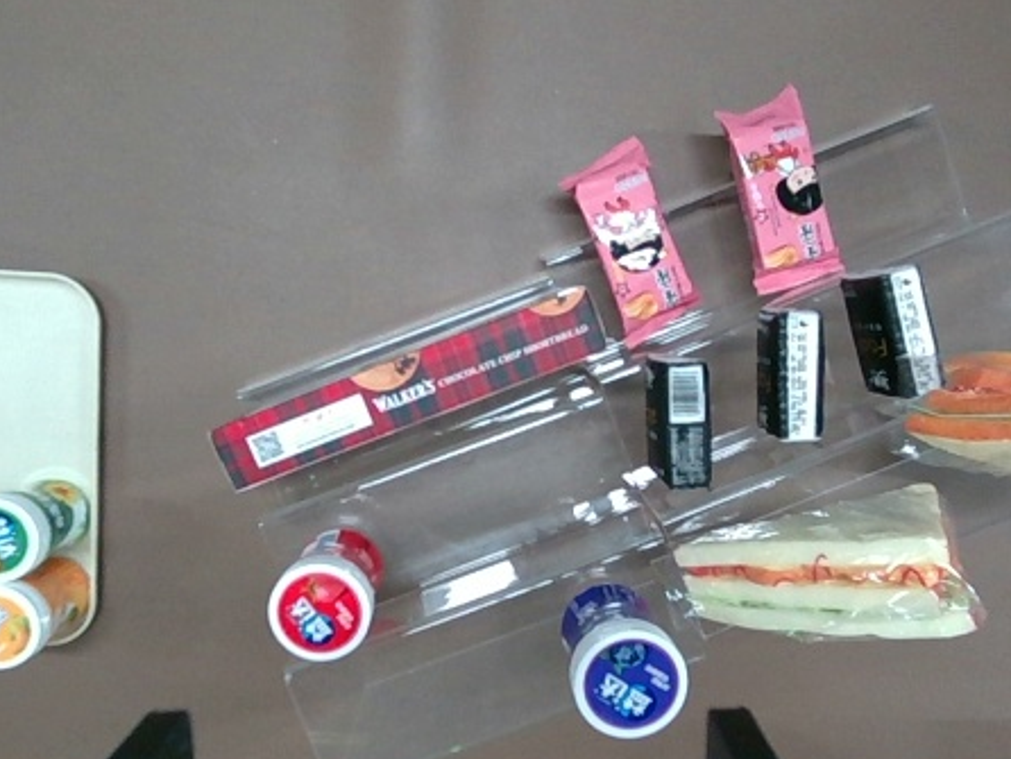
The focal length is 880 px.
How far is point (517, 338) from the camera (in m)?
0.513
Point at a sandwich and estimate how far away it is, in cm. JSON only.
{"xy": [862, 565], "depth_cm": 41.3}
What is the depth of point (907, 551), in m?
0.401
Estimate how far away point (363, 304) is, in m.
0.617
